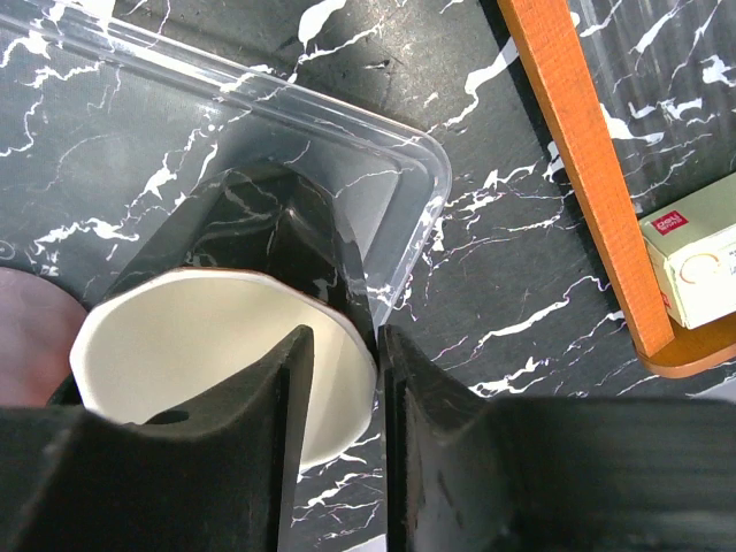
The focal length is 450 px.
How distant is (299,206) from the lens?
151 mm

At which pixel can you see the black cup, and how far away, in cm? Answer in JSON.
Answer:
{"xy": [196, 345], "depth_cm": 14.5}

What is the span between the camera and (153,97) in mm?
186

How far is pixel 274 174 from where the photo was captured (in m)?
0.18

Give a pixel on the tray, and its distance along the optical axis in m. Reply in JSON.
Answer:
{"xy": [420, 173], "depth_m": 0.214}

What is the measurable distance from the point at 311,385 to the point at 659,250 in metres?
0.18

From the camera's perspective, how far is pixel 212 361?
5.86 inches

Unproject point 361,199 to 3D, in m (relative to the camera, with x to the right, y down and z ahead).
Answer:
(-0.003, -0.039, 0.220)

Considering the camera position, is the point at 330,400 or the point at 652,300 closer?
the point at 330,400

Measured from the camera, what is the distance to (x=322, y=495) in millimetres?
356

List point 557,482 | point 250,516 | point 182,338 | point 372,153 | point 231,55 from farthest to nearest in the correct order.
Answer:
point 372,153, point 231,55, point 182,338, point 250,516, point 557,482

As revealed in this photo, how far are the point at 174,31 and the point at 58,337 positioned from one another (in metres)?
0.14

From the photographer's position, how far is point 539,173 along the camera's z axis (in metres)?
0.22

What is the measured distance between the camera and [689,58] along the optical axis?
19.6 cm

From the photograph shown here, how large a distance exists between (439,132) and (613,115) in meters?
0.08

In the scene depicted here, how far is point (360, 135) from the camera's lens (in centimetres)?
20.2

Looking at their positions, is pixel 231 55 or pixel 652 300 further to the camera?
pixel 652 300

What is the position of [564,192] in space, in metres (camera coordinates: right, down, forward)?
(0.099, -0.044, 0.228)

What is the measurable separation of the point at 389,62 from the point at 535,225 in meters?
0.11
